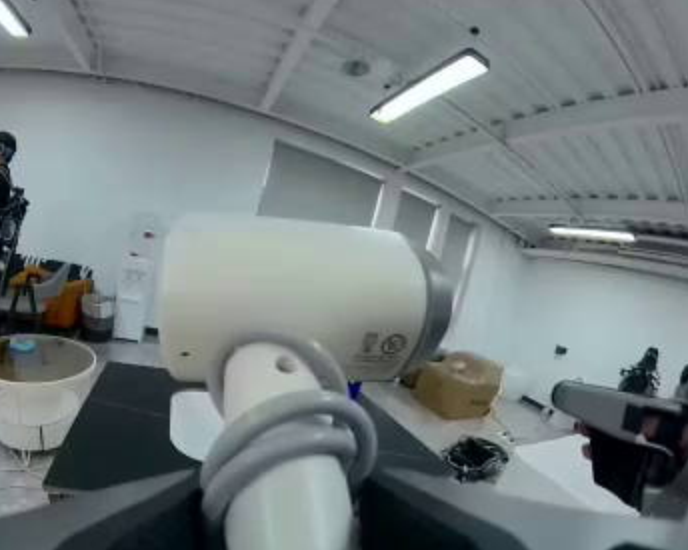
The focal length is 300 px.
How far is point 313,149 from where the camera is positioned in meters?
3.39

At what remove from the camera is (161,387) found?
0.56 metres

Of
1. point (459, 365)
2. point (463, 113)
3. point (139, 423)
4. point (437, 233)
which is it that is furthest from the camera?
point (437, 233)

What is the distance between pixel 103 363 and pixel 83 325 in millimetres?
553

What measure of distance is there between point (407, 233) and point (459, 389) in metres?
2.14

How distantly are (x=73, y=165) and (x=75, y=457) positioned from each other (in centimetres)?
318.9

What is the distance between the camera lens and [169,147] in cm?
262.4

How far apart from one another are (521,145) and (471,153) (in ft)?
1.57

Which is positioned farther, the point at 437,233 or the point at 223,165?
the point at 437,233

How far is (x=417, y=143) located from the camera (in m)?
3.40

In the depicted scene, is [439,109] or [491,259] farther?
[491,259]

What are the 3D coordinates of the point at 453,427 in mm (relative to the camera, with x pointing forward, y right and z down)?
(2647, 1091, 1407)

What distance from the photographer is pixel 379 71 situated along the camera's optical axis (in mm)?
2286

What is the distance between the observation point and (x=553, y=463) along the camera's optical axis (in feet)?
4.18

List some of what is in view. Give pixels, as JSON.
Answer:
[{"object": "grey cord", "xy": [283, 455]}]

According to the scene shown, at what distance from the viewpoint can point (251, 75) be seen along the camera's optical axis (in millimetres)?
2538

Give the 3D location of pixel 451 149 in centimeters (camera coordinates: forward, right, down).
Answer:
(307.9, 111.1, -129.9)

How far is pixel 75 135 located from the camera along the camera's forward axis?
7.024 feet
